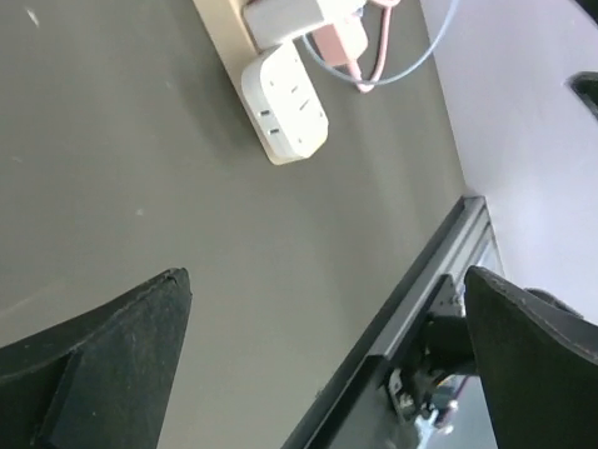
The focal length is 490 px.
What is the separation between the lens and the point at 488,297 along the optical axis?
125 millimetres

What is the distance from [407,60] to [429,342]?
12.86 inches

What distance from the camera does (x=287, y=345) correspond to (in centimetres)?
36.0

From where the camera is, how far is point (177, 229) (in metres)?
0.290

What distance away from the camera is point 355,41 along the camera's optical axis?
42.3 centimetres

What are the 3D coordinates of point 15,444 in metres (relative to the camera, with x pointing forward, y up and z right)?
(0.070, -0.031, -0.040)

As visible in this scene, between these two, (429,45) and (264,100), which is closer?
(264,100)

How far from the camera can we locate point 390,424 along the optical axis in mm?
460

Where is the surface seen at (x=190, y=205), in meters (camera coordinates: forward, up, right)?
(0.299, 0.011, -0.065)

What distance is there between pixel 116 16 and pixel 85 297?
15.1cm

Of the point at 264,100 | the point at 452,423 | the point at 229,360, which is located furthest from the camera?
the point at 452,423

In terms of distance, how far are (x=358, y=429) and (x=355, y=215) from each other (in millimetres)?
187

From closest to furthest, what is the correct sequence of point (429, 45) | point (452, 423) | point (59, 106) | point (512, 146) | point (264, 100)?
1. point (59, 106)
2. point (264, 100)
3. point (452, 423)
4. point (429, 45)
5. point (512, 146)

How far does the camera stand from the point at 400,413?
471 mm

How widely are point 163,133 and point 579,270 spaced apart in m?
0.689

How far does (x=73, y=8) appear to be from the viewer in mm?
249

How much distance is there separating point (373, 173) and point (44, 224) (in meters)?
0.323

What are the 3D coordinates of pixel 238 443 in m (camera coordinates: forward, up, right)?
(0.315, -0.140, -0.038)

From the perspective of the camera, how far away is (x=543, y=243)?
741mm

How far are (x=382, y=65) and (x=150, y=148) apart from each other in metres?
0.311

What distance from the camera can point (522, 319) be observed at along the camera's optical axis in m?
0.102

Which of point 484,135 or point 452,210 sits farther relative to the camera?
point 484,135

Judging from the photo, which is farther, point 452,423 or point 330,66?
point 452,423
